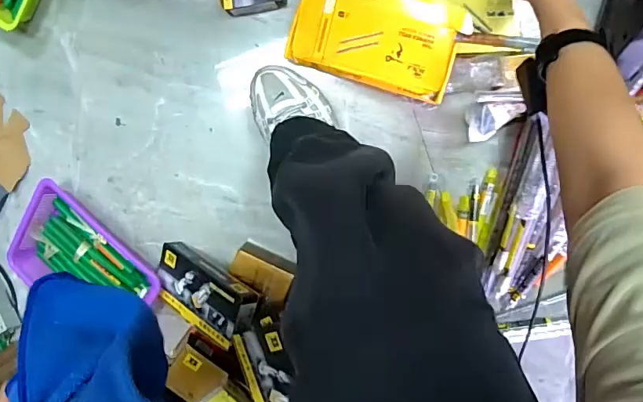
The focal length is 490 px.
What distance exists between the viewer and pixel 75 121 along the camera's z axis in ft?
2.487

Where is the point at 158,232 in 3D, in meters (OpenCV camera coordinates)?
(-0.274, 0.055, 0.780)

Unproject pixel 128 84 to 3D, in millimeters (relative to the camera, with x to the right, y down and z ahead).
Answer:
(-327, -186, 748)

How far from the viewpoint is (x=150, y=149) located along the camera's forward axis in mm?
772

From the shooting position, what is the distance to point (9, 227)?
79.7cm

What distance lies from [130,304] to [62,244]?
21.37 inches

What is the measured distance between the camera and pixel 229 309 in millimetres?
670

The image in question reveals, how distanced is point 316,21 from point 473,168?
33.2cm

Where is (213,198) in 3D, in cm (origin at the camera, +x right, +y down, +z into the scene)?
(-17.4, -0.2, 77.1)

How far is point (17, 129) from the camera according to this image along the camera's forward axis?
0.762 metres

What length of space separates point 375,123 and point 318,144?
0.722 feet

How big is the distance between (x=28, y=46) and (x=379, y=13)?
25.01 inches

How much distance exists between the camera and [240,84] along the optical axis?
748 millimetres

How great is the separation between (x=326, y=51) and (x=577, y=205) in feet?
1.475

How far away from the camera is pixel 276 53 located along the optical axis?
0.732m

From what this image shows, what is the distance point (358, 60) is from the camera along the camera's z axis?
67.0 cm

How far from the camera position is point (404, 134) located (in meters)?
0.724
